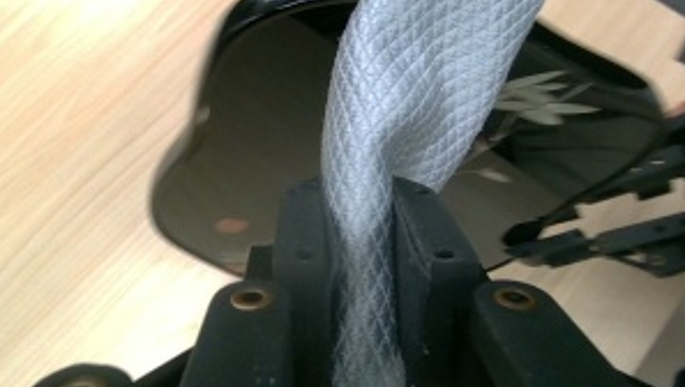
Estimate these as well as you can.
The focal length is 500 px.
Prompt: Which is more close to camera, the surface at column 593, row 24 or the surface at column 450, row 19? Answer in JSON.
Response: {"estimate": "surface at column 450, row 19"}

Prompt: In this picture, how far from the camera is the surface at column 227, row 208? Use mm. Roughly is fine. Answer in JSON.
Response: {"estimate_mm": 221}

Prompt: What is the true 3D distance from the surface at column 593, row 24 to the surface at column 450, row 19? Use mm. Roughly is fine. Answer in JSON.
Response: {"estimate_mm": 375}

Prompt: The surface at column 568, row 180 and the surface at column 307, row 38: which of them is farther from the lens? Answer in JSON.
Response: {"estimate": "surface at column 568, row 180"}

